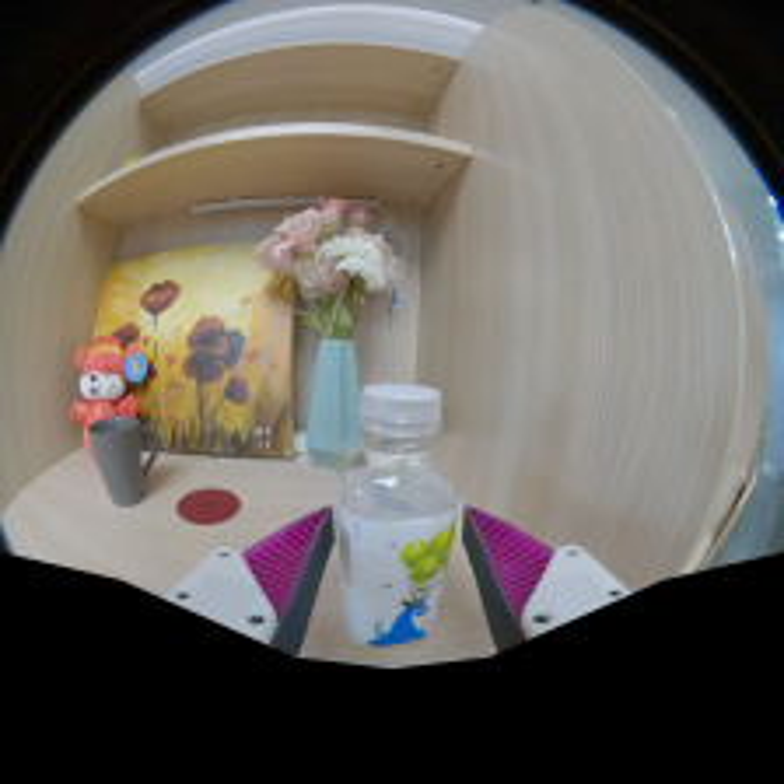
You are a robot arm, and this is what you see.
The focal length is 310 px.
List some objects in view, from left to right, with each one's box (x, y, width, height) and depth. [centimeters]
- yellow flower painting: [94, 242, 200, 216], 46.8 cm
- red round coaster: [178, 490, 64, 35], 31.0 cm
- pink and white flower bouquet: [256, 196, 150, 144], 37.8 cm
- teal vase: [308, 340, 56, 129], 44.7 cm

